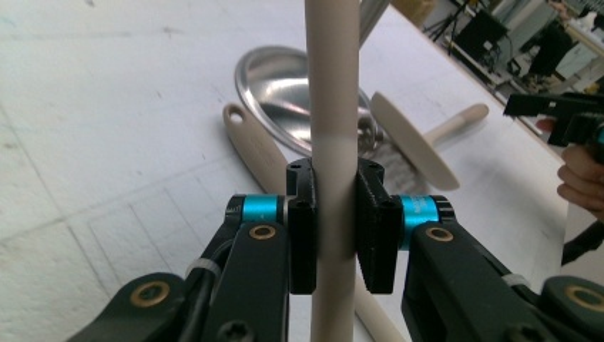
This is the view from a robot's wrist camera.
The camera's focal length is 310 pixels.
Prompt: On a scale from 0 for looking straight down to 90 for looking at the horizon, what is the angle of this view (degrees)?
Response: 47

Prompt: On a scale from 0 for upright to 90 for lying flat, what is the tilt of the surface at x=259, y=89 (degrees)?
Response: 81

